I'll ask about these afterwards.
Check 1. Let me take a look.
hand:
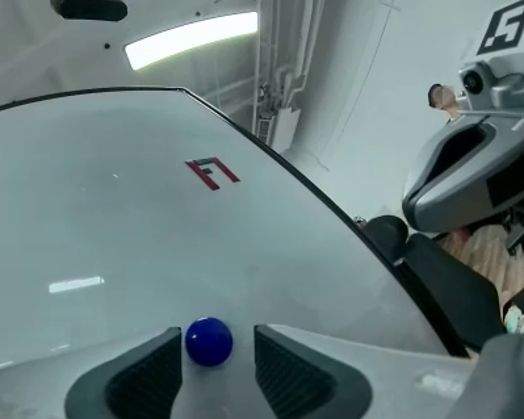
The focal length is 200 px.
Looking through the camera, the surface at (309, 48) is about 2.22 m away.
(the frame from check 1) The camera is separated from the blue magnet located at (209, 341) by 0.10 m.
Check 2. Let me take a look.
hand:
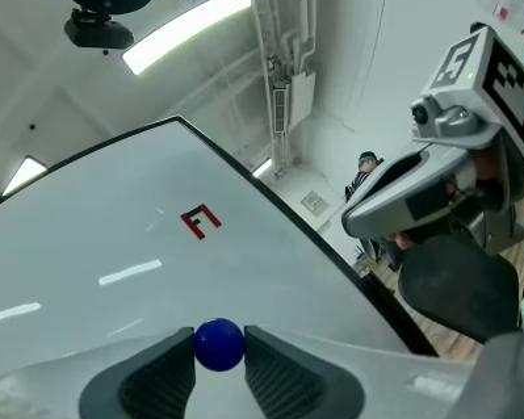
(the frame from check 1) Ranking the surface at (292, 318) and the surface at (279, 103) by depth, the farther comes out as the surface at (279, 103).
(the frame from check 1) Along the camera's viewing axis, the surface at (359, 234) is 0.28 m out.
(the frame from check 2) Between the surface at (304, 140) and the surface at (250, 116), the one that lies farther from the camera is the surface at (304, 140).
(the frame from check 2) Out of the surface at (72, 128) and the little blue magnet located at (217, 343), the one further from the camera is the surface at (72, 128).
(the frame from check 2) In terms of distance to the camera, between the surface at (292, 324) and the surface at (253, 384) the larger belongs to the surface at (292, 324).
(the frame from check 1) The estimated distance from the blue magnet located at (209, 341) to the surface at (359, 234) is 0.25 m.
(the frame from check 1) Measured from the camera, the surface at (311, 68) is 2.77 m away.
